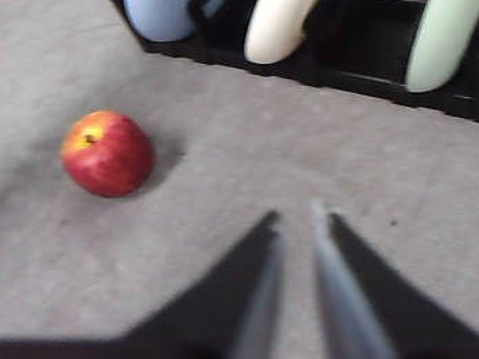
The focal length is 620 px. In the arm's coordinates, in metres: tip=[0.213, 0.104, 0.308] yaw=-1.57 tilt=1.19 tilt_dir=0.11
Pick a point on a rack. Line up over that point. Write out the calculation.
Rack: at (463, 96)
Going straight down, the gripper lands: below the picture
Error right in the picture ≈ 0.062 m
Error up in the picture ≈ 0.282 m
Picture right, in the arm's axes = (cos(yaw), sin(yaw)) = (cos(-1.57), sin(-1.57)) = (0.001, -1.000)
Picture up, in the arm's axes = (-sin(yaw), cos(yaw)) = (1.000, 0.001)
Move = error right × picture right + error up × picture up = 0.062 × (0.001, -1.000) + 0.282 × (1.000, 0.001) = (0.282, -0.062) m
Target = tip + move = (0.213, 0.104) + (0.282, -0.062) = (0.495, 0.042) m
Distance to move = √(0.282² + (-0.062)²) = 0.289 m
Lined up before moving (within 0.02 m)? 0.289 ≥ 0.02, so no
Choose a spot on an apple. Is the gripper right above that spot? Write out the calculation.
Apple: at (108, 153)
Going straight down, the gripper lands: below the picture
Error right in the picture ≈ -0.230 m
Error up in the picture ≈ 0.265 m
Picture right, in the arm's axes = (cos(yaw), sin(yaw)) = (cos(-1.57), sin(-1.57)) = (0.001, -1.000)
Picture up, in the arm's axes = (-sin(yaw), cos(yaw)) = (1.000, 0.001)
Move = error right × picture right + error up × picture up = -0.230 × (0.001, -1.000) + 0.265 × (1.000, 0.001) = (0.265, 0.230) m
Target = tip + move = (0.213, 0.104) + (0.265, 0.230) = (0.478, 0.334) m
Distance to move = √(0.265² + 0.230²) = 0.351 m
Lined up (within 0.02 m)? 0.351 ≥ 0.02, so no
